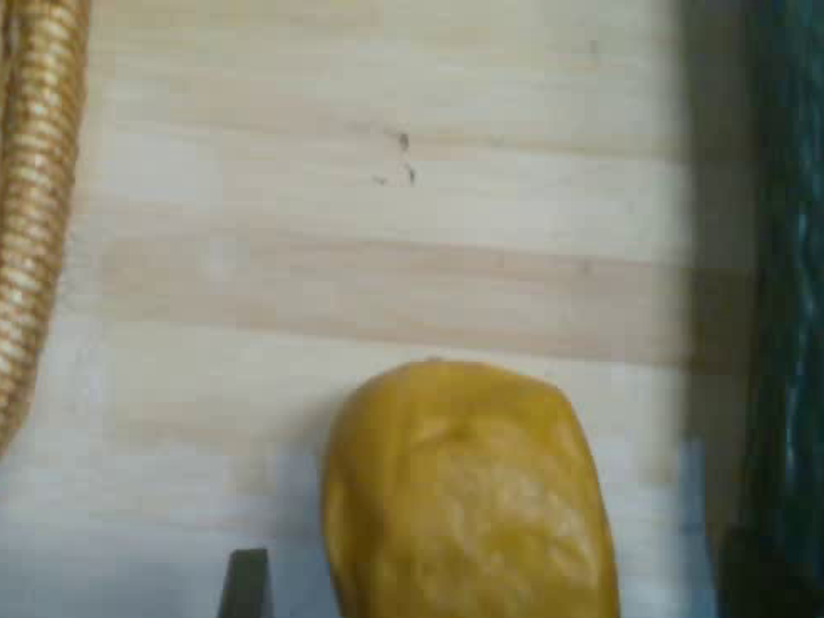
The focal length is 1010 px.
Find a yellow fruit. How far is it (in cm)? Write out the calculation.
Position in the image: (464, 523)
Edges: (331, 563), (609, 532)
Apparent size = sqrt((609 - 331)**2 + (563 - 532)**2) = 280 px
Physical size ~ 5.1 cm
Depth = focal length * physical size / apparent size = 1010 * 5.1 / 280 = 18.4 cm
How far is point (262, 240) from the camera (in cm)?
23.5
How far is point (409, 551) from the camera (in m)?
0.181
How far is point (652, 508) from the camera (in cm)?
22.7
